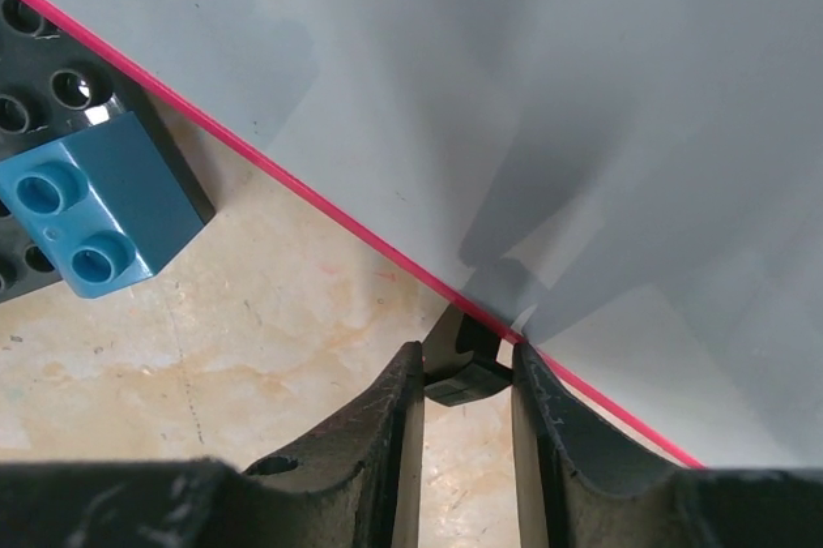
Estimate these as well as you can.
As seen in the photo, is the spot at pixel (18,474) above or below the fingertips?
below
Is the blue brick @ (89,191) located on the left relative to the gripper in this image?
yes
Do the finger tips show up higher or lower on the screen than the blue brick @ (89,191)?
lower
